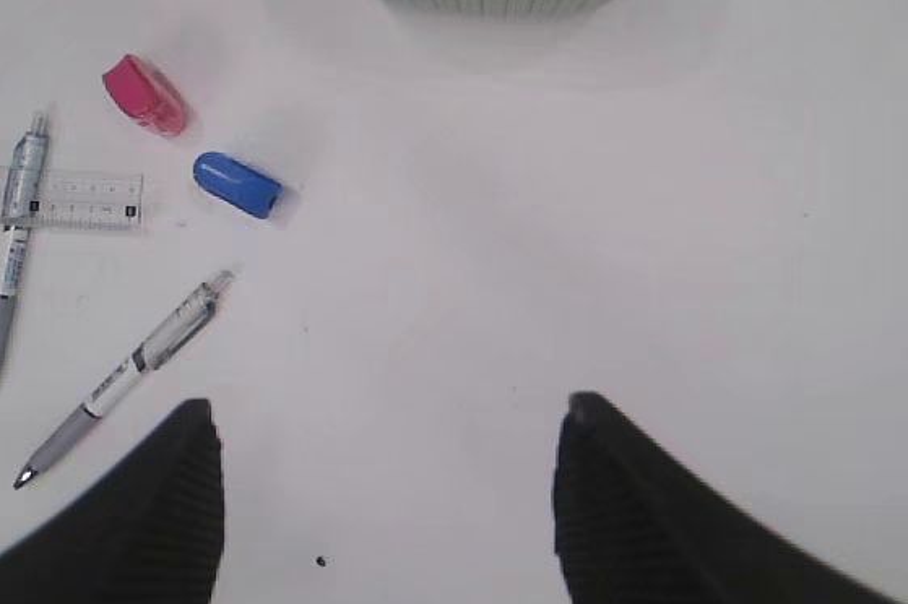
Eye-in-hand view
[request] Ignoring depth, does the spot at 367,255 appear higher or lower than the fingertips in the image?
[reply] The spot at 367,255 is higher in the image.
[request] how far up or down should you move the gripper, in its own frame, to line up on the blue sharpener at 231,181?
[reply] Shift 0.048 m down.
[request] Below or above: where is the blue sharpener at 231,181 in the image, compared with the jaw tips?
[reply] In the image, the blue sharpener at 231,181 is above the jaw tips.
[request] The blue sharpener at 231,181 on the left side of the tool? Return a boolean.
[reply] True
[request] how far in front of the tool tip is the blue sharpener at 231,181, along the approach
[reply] Close to 0.249 m.
